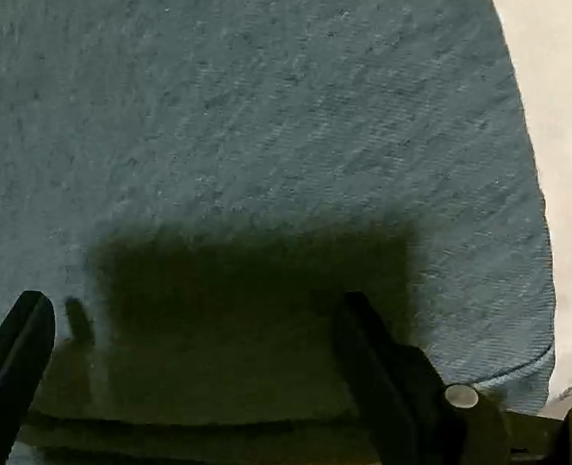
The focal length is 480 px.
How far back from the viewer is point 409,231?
11.8cm

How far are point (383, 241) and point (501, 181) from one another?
35mm

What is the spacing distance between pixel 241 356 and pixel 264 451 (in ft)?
0.112

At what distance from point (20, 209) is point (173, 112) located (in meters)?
0.059

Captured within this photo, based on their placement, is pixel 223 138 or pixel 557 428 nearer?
pixel 557 428

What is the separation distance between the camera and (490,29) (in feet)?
0.346

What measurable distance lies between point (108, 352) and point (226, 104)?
0.269ft

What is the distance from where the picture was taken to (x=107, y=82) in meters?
0.116

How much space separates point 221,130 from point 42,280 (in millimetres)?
74

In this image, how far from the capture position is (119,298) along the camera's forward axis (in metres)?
0.131

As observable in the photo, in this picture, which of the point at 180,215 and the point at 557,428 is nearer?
the point at 557,428

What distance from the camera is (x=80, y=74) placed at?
117 millimetres

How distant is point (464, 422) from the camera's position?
0.076 metres

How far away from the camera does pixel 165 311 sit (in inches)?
5.11

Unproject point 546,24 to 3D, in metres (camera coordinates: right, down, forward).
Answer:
(0.079, -0.056, 0.115)

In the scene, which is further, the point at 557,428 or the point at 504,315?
the point at 504,315

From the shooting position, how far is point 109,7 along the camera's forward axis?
0.362 ft

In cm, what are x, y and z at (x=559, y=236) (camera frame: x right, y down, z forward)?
(8.6, 0.4, 13.2)

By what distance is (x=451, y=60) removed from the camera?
108mm

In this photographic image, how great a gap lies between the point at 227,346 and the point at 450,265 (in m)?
0.064

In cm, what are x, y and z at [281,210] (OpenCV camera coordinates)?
(-0.1, -0.5, 11.9)
